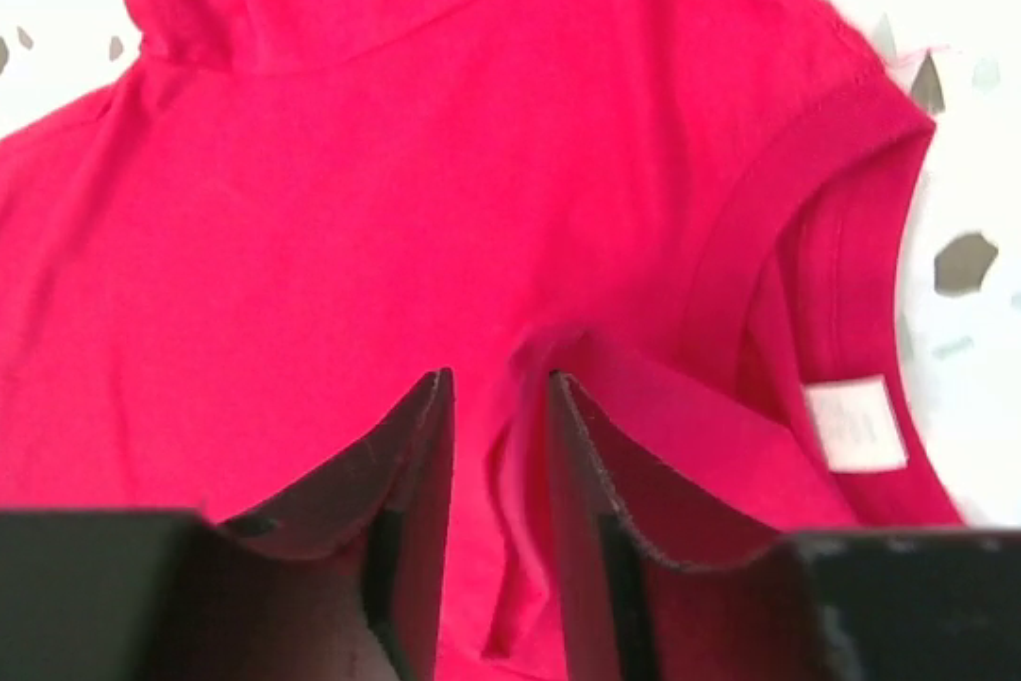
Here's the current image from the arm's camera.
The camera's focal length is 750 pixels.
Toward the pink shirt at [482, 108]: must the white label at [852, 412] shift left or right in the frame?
left
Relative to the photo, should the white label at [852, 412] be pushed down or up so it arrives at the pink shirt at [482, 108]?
up
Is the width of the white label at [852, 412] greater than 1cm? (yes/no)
yes
